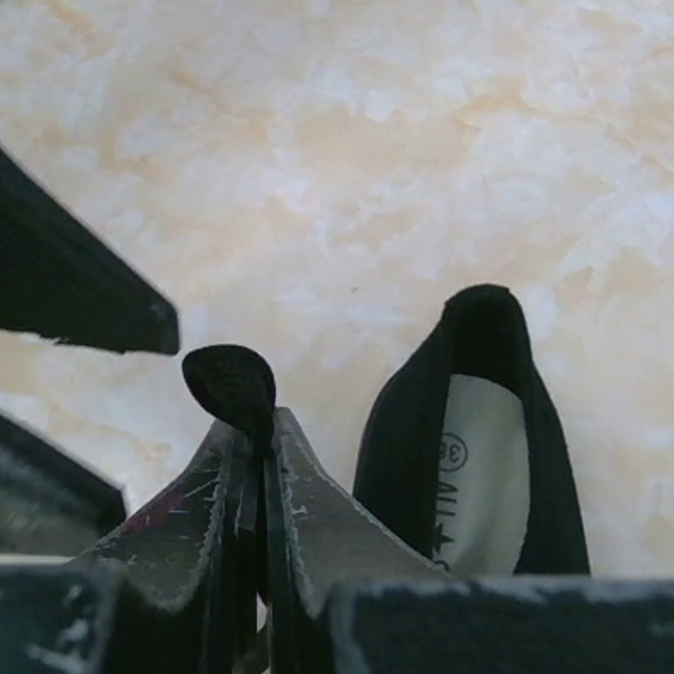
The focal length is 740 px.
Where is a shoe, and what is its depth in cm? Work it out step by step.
Pixel: (462, 479)
Edges: (357, 466), (561, 424)
Span in the image = √((561 − 357)² + (466 − 424)²) = 208 px
True span ≈ 6.2 cm
Depth = focal length × true span / span in the image = 740 × 6.2 / 208 = 22.1 cm
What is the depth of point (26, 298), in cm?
13.3
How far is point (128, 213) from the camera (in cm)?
33.5
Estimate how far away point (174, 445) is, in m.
0.275
